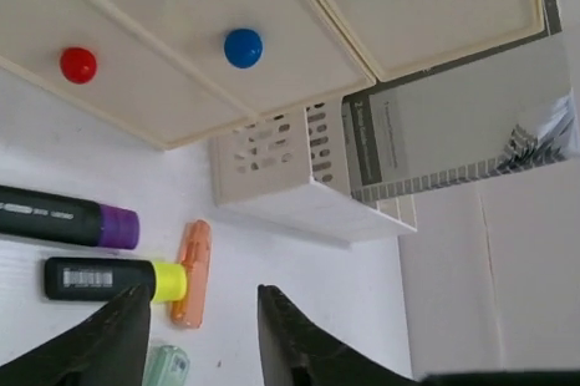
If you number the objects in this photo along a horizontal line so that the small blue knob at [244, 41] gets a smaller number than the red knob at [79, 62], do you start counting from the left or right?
right

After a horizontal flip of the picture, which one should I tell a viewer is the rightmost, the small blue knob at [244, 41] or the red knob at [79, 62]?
the red knob

